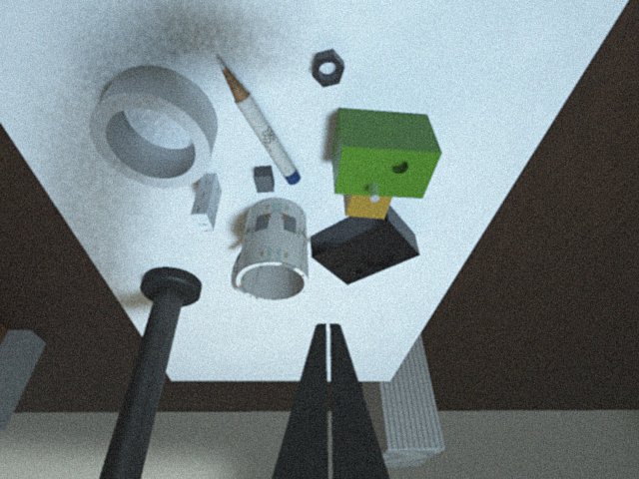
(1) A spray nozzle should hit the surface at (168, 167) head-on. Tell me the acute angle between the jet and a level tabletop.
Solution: ~0°.
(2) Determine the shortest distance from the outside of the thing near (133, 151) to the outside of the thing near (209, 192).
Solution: ~2 centimetres.
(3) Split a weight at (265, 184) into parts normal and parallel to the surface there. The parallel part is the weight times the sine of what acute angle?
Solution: ~0°.
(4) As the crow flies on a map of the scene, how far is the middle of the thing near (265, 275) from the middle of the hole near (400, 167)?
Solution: ~18 centimetres.
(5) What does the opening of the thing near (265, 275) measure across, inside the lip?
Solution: ~7 centimetres.
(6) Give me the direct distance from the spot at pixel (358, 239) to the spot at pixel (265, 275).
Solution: ~13 centimetres.
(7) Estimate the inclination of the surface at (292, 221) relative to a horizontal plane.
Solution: ~88°.
